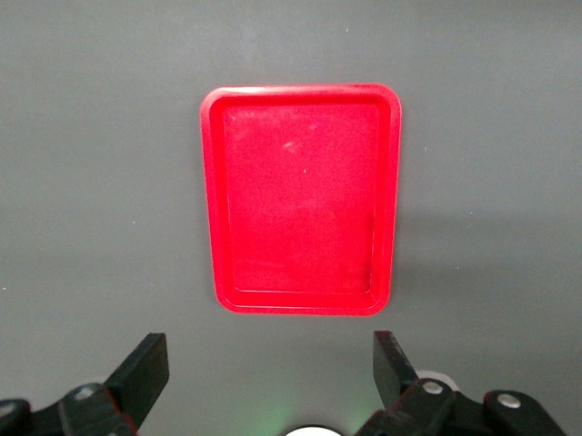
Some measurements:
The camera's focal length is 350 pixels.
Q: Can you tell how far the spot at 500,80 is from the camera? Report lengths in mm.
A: ~457 mm
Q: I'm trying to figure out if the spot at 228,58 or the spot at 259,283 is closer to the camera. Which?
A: The spot at 228,58
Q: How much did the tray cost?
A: I can't tell the tray's price from the photo.
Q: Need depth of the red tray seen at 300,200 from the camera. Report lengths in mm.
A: ~522 mm
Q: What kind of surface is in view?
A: It's a plain, smooth grey surface.
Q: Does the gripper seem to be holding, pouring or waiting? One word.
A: Waiting
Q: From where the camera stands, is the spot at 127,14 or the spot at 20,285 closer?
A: The spot at 127,14
